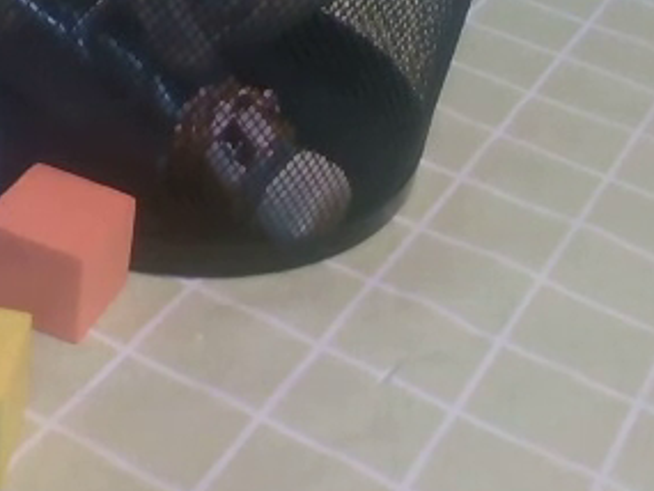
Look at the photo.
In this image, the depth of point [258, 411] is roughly 431 mm.
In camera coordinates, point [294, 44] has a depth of 440 mm.
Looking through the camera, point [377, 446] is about 428 mm away.
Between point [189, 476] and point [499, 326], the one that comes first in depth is point [189, 476].
